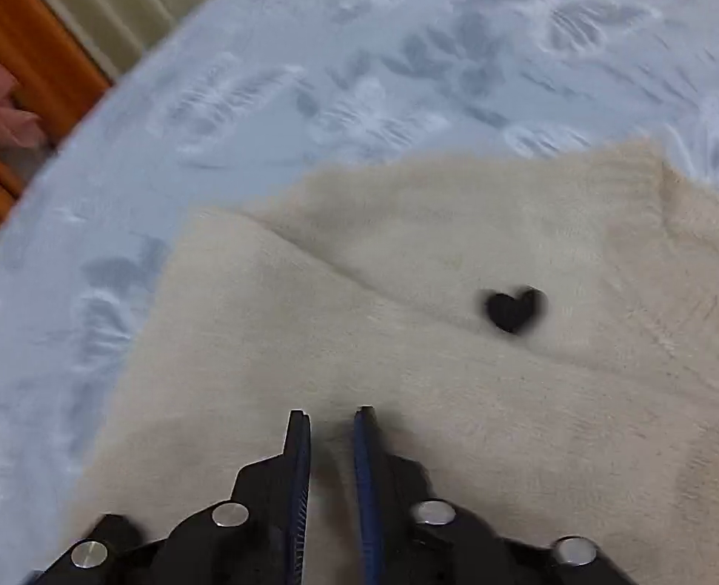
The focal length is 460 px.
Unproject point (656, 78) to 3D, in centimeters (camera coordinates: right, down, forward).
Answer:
(15.9, -11.5, 18.7)

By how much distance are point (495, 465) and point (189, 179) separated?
236 mm

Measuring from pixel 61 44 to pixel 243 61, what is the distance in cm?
86.8

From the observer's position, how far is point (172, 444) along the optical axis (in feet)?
0.437

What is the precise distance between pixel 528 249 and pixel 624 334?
4.5 cm

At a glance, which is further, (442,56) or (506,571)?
(442,56)

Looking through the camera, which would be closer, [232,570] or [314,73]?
[232,570]

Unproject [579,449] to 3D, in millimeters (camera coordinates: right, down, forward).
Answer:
(60, 41, 109)

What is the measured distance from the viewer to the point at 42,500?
0.558 feet

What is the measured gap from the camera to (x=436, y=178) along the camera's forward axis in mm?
173

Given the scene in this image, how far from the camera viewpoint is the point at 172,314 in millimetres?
159

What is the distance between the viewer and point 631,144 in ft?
0.467

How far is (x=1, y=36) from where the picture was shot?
714mm

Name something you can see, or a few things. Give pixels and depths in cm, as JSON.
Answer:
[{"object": "cream sweater", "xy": [590, 408], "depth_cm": 11.4}]

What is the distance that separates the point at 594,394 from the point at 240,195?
0.633 feet

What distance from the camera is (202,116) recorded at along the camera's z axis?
1.007 ft

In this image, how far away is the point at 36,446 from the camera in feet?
0.625

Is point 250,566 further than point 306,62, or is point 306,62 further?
point 306,62
